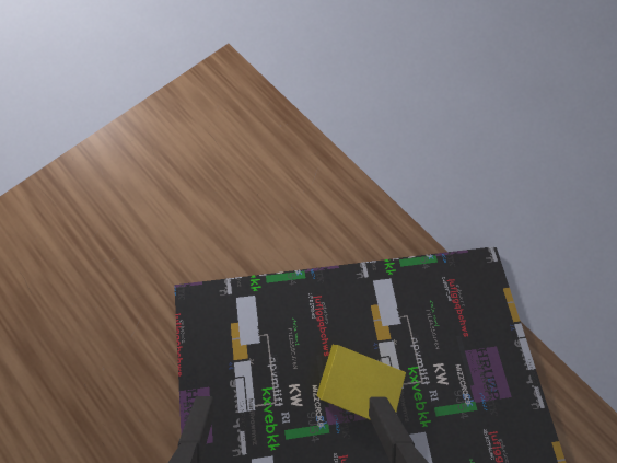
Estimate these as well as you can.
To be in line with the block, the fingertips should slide 4.6 cm to the right.
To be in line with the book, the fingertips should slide 7.4 cm to the right.
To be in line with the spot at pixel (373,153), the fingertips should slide 7.9 cm to the right.
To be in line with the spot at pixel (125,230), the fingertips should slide 12.3 cm to the left.
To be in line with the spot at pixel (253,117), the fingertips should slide 2.4 cm to the left.
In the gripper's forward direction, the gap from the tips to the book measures 9.8 cm.
